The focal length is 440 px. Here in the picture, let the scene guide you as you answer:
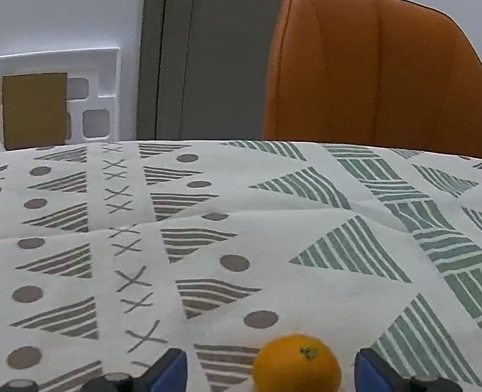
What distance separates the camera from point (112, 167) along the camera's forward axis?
34.8 centimetres

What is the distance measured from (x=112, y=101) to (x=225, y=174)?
127.5 cm

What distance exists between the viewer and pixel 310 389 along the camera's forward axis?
0.170m

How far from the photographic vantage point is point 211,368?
7.64 inches

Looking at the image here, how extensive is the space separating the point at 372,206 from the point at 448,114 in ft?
1.634

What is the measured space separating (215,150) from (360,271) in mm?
181

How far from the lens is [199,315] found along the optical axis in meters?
0.222

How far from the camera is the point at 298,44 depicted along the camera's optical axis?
1.901ft

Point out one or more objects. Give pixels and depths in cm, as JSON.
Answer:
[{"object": "patterned tablecloth", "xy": [219, 237], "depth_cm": 28.2}, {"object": "orange mandarin", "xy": [295, 382], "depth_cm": 17.0}, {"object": "orange chair", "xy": [377, 70], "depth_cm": 69.5}]

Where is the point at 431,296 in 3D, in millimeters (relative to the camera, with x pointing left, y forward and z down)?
(-122, 257, 63)

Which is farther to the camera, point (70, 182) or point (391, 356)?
point (70, 182)

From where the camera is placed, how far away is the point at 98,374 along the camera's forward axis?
0.596 feet

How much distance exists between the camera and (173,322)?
21.5cm

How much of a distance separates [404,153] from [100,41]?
127.0 cm

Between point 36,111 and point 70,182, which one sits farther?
point 36,111

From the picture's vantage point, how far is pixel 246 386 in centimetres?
18.8

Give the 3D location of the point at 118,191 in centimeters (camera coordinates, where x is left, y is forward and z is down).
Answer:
(9.1, 31.7, -0.5)

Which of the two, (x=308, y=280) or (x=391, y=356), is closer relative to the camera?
(x=391, y=356)
